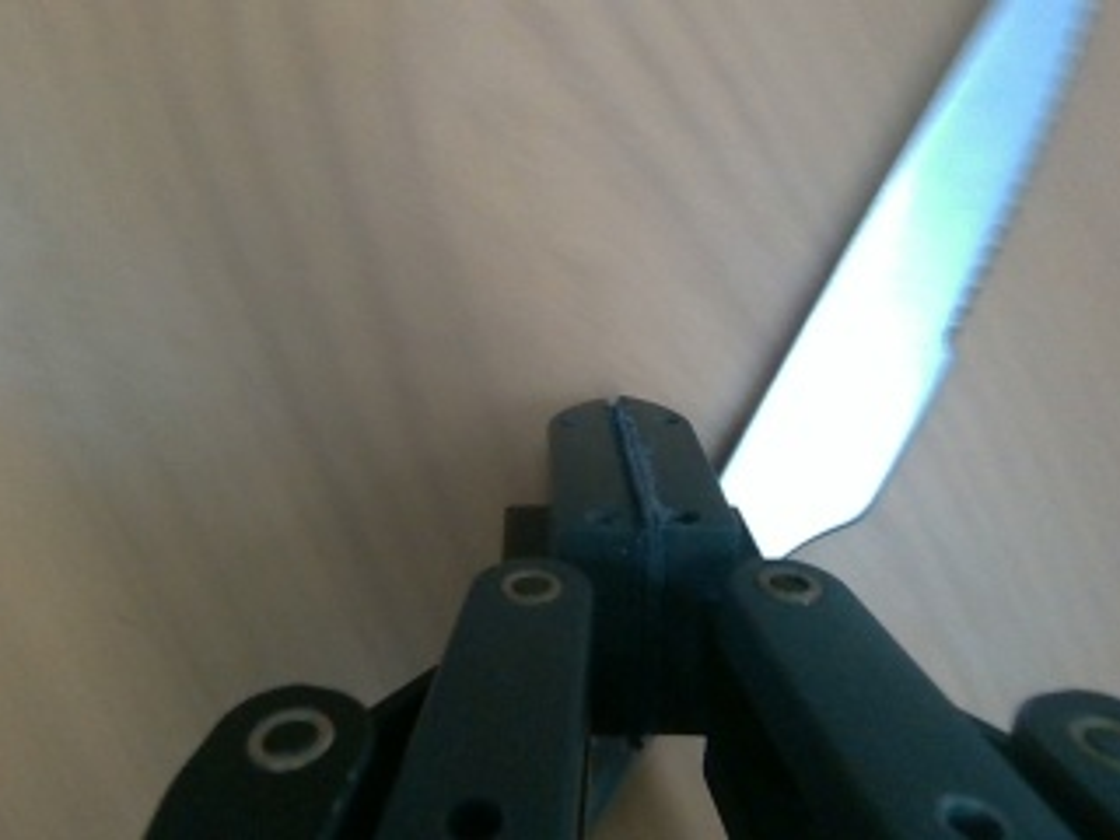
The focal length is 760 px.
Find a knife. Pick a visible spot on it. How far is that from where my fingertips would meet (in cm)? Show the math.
Where the fingertips would meet: pixel (601, 463), depth ~ 11.2 cm
Knife: pixel (918, 264), depth ~ 10.9 cm
Ahead = object depth - fingertip depth = 10.9 - 11.2 = -0.3 cm
Right of the fingertips ~ 4.5 cm
Down from the fingertips ~ -2.9 cm
Straight-line distance = sqrt(ahead**2 + right**2 + down**2) = sqrt((-0.3)**2 + 4.5**2 + (-2.9)**2) = 5.4 cm
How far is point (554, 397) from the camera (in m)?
0.112
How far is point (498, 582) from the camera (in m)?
0.071
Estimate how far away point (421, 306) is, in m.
0.113
